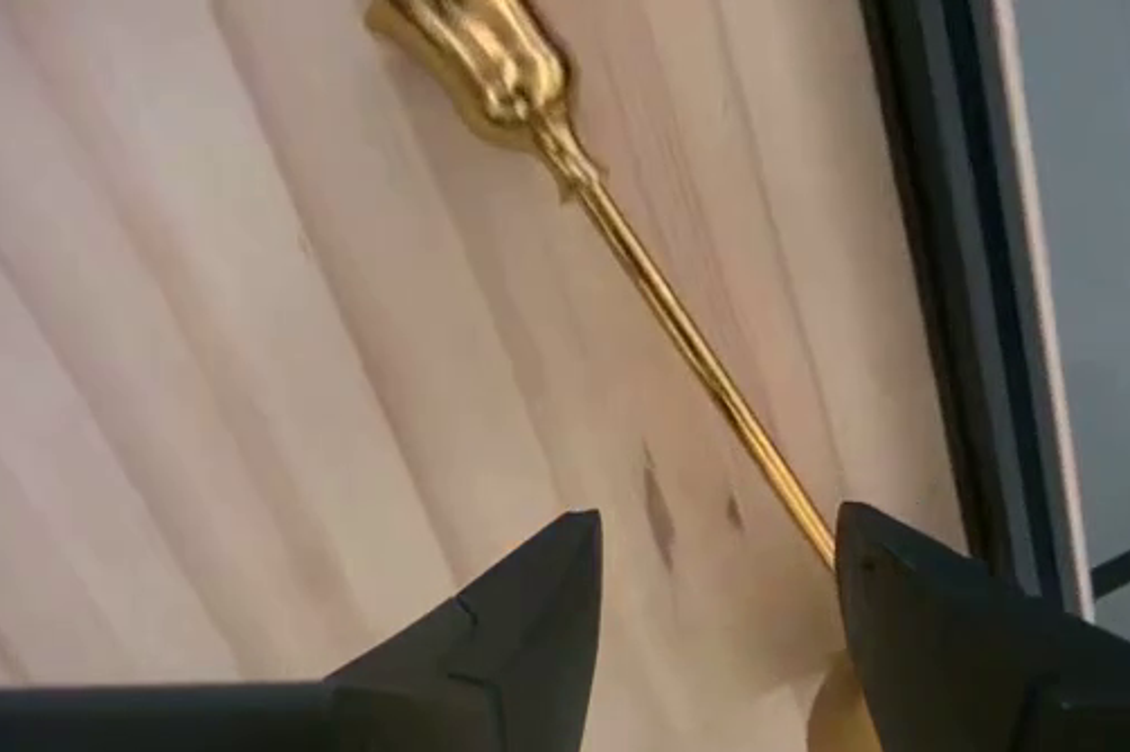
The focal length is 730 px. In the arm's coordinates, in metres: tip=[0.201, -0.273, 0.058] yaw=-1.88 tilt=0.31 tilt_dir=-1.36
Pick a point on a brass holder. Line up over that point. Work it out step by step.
Brass holder: pixel (480, 43)
Where the gripper would land: (625, 425)
Offset right in the image: about -0.031 m
Offset up in the image: about 0.078 m
Image right, in the arm's axes = (cos(yaw), sin(yaw)) = (cos(-1.88), sin(-1.88)) = (-0.304, -0.953)
Image up, in the arm's axes = (-sin(yaw), cos(yaw)) = (0.953, -0.304)
Move = offset right * image right + offset up * image up = -0.031 * (-0.304, -0.953) + 0.078 * (0.953, -0.304) = (0.084, 0.006) m
Goal = tip + move = (0.201, -0.273) + (0.084, 0.006) = (0.285, -0.267) m
Length of the move = sqrt(0.084^2 + 0.006^2) = 0.084 m
Lined up to begin with (within 0.02 m)? 0.084 >= 0.02, so no
